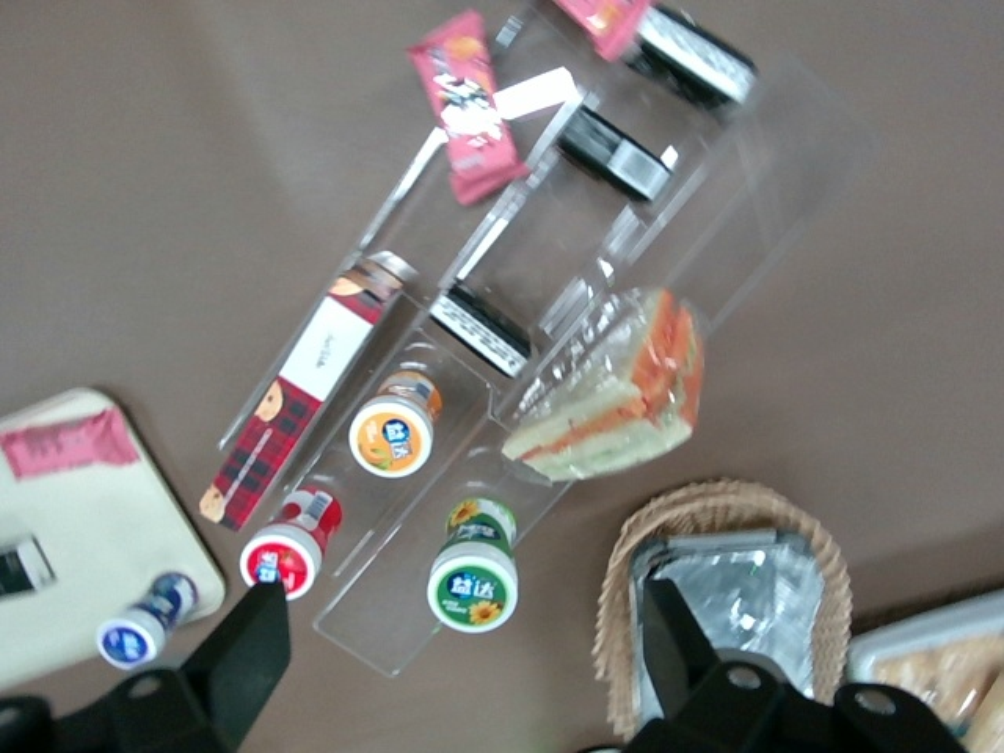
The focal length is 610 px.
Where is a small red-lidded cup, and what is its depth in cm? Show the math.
Location: (284, 552)
Opposite edges: (263, 527), (324, 554)
Span in the image = sqrt((324 - 263)^2 + (554 - 527)^2) = 67 px
True span ≈ 4.8 cm
Depth = focal length * true span / span in the image = 610 * 4.8 / 67 = 43.7 cm
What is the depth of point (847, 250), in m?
0.526
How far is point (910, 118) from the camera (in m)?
0.495
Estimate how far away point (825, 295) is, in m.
0.538
